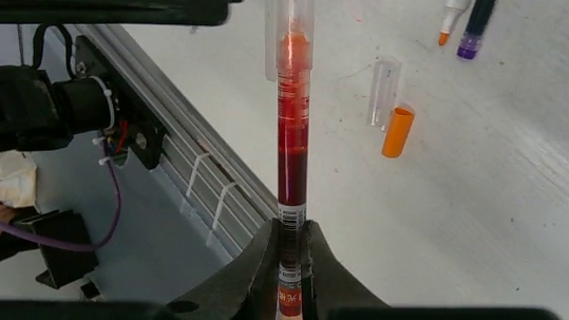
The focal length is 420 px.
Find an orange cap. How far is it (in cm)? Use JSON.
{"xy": [402, 115], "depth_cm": 25.1}
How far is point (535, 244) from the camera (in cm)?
22.9
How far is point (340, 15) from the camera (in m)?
0.27
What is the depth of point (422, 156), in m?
0.26
